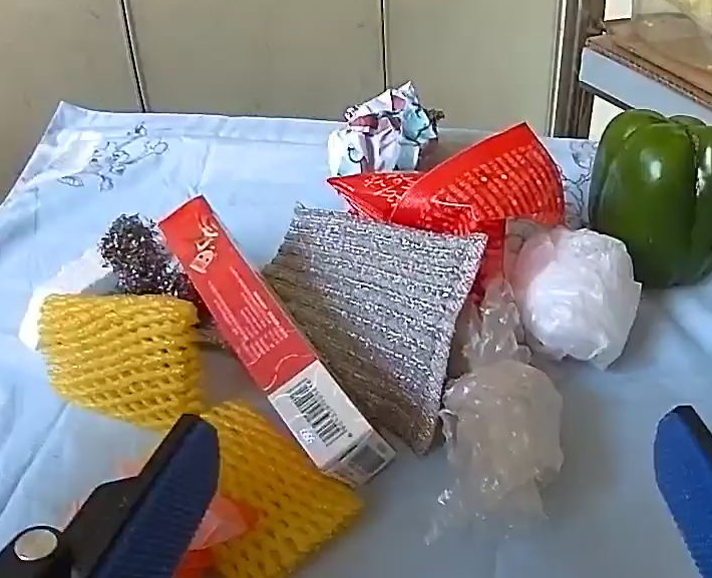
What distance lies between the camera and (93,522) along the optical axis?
7.9 cm

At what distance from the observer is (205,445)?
0.108 m

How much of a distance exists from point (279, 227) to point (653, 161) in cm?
20.9

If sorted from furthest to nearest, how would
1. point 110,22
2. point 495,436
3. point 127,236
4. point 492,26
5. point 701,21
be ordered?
point 492,26 → point 110,22 → point 701,21 → point 127,236 → point 495,436

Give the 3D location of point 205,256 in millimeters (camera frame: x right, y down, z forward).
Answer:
(-62, -13, 250)

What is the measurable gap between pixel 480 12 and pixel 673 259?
83.9 centimetres

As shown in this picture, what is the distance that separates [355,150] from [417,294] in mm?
138

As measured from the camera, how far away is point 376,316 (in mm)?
251

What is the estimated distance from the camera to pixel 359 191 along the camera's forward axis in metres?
0.275

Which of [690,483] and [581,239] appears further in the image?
[581,239]

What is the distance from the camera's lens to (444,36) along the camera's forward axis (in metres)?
0.973

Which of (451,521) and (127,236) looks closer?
(451,521)

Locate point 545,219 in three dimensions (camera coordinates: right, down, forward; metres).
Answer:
(0.082, -0.030, 0.260)

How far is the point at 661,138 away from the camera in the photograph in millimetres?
259

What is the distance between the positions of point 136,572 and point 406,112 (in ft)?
1.028

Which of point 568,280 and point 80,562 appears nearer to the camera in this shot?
point 80,562

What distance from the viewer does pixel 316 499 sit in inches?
8.23

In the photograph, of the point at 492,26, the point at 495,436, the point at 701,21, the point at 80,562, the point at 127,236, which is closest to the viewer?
the point at 80,562

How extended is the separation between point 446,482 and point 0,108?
0.801 metres

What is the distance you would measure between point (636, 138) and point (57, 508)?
30.9 cm

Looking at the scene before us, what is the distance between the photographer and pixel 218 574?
7.94 inches

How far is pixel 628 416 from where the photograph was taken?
236 millimetres

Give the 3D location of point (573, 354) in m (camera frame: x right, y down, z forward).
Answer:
(0.088, 0.027, 0.240)
